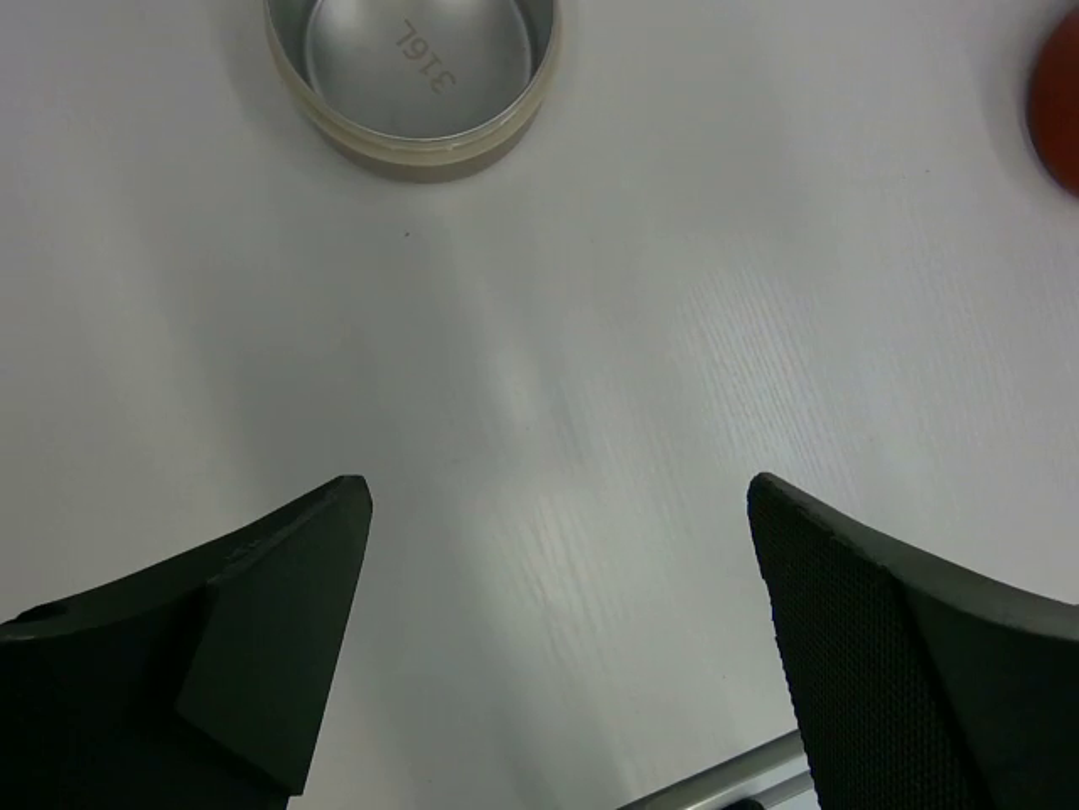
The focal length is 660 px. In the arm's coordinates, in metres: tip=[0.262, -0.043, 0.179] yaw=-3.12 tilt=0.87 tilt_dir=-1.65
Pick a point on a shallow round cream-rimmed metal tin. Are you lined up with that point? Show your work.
Shallow round cream-rimmed metal tin: at (425, 88)
Going straight down, the gripper lands at: (514, 446)
Error right in the image ~ -0.041 m
Error up in the image ~ 0.162 m
Image right, in the arm's axes = (cos(yaw), sin(yaw)) = (cos(-3.12), sin(-3.12)) = (-1.000, -0.022)
Image up, in the arm's axes = (-sin(yaw), cos(yaw)) = (0.022, -1.000)
Move = error right * image right + error up * image up = -0.041 * (-1.000, -0.022) + 0.162 * (0.022, -1.000) = (0.045, -0.161) m
Goal = tip + move = (0.262, -0.043) + (0.045, -0.161) = (0.307, -0.204) m
Length of the move = sqrt(0.045**2 + (-0.161)**2) = 0.167 m
Lined up (within 0.02 m)? 0.167 >= 0.02, so no
